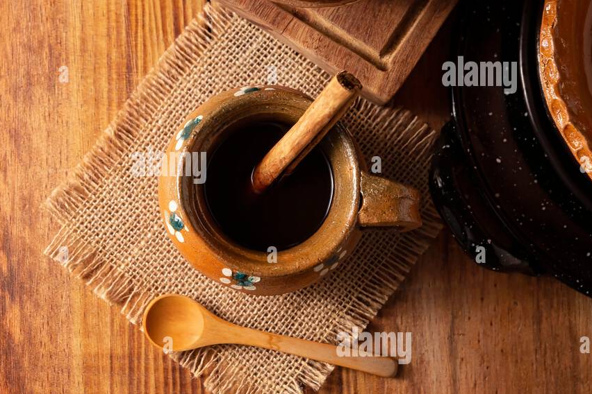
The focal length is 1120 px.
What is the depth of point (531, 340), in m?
0.57
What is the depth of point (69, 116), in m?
0.58
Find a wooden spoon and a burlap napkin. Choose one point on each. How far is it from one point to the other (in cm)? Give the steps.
Wooden spoon: pixel (216, 331), depth ≈ 56.2 cm
Burlap napkin: pixel (154, 264), depth ≈ 57.0 cm
Gap across the image ≈ 4.5 cm
Depth gap = 57.0 − 56.2 = 0.8 cm
Total distance = √(gap across the image² + depth gap²) = √(4.5² + 0.8²) = 4.6 cm
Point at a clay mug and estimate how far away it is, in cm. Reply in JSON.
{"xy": [294, 261], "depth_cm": 50.4}
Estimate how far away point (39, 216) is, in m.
0.58
